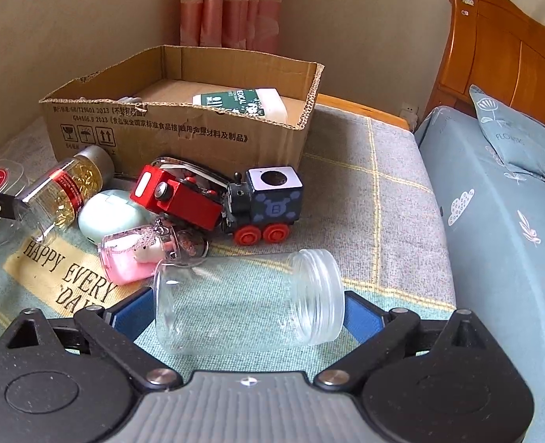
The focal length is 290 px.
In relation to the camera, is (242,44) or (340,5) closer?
(242,44)

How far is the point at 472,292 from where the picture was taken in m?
0.55

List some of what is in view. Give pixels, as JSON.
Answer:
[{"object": "clear jar", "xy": [248, 300]}]

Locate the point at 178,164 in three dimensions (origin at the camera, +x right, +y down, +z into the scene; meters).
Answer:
(-0.071, -0.043, 0.213)

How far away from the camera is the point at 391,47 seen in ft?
3.46

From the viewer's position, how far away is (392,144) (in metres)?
0.37

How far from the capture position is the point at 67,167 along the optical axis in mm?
187

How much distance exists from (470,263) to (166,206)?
699mm

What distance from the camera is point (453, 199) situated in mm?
752

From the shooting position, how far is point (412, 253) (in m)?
0.23

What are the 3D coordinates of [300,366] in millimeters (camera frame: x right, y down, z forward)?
(17, 82, 152)

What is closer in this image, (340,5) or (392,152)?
(392,152)

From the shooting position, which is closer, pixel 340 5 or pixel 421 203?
pixel 421 203

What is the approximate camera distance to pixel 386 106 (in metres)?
1.25

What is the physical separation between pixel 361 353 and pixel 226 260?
0.467 feet

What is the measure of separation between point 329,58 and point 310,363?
132.5 cm

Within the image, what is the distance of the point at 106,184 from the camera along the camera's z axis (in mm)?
226
